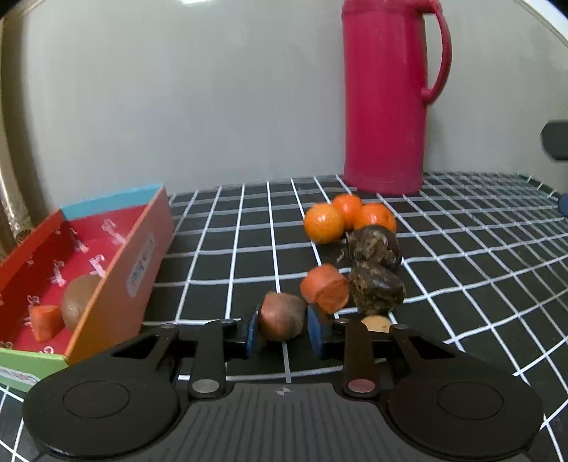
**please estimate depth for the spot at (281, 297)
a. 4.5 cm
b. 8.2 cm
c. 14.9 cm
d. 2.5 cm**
c

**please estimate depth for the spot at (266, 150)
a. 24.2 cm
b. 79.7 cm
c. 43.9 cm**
c

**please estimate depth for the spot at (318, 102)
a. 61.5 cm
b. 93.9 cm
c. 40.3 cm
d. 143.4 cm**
c

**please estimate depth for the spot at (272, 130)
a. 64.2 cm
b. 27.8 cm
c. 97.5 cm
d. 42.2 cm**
d

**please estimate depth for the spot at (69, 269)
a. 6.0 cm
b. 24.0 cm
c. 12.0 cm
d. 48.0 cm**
b

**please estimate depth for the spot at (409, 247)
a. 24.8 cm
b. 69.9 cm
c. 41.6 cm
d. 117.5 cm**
a

